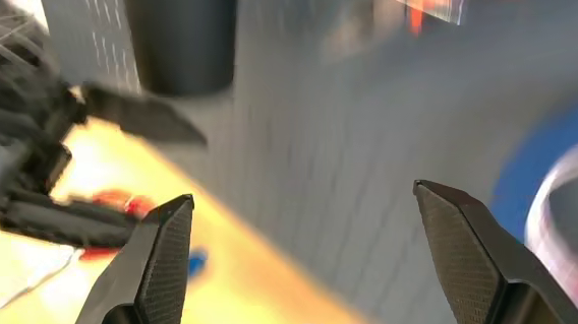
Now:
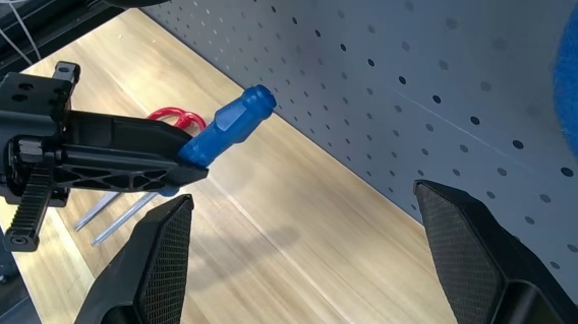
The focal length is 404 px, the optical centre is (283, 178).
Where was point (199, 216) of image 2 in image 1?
hidden
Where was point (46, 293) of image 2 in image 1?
out of view
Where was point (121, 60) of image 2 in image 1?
hidden
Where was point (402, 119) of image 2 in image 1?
[347, 223]
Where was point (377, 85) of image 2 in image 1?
[330, 194]
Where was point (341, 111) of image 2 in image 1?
[291, 211]
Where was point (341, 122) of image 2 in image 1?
[288, 221]
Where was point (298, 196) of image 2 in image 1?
[239, 286]
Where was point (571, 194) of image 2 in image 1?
hidden
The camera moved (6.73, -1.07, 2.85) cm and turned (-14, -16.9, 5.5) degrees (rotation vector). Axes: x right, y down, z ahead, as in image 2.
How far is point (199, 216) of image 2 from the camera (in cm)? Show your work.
In image 1: hidden, so can't triangulate
Depth ≈ 37.3 cm
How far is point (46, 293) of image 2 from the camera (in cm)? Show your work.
In image 1: out of view, so can't triangulate
Depth ≈ 35.5 cm
